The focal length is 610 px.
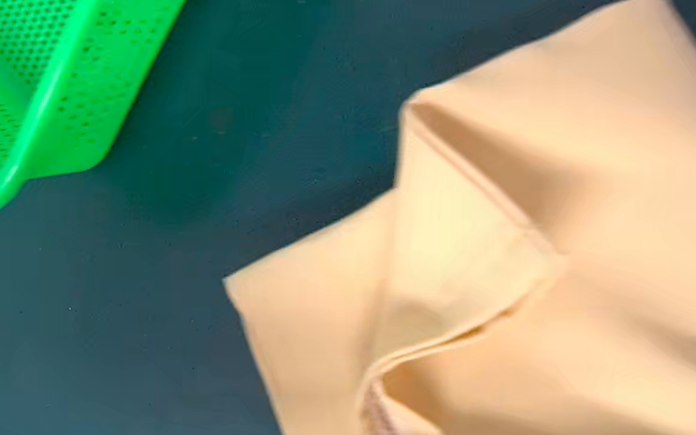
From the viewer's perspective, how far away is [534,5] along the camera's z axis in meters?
0.292

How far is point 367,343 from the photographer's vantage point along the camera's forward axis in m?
0.292

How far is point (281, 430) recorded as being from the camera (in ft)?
0.988

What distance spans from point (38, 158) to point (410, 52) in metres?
0.215

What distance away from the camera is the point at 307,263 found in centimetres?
30.7

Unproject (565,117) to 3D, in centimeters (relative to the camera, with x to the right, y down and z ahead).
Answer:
(7.9, -3.7, 26.2)

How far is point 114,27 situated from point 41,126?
70 mm

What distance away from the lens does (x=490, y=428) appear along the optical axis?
0.871ft

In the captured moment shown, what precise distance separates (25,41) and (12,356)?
0.761 ft

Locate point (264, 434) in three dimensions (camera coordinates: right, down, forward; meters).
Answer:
(-0.048, 0.111, 0.334)

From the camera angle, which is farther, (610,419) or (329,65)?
(329,65)

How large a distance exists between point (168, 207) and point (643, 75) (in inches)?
9.85

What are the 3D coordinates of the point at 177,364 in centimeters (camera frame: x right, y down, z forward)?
(-10.5, 8.4, 36.0)

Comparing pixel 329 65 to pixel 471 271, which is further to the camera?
pixel 329 65

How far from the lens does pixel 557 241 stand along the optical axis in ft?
0.843

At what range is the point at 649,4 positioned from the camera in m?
0.261

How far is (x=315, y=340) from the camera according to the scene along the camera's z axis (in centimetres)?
30.3

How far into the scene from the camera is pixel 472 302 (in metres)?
0.256

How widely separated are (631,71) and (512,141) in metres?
0.047

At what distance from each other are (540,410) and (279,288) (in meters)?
0.123
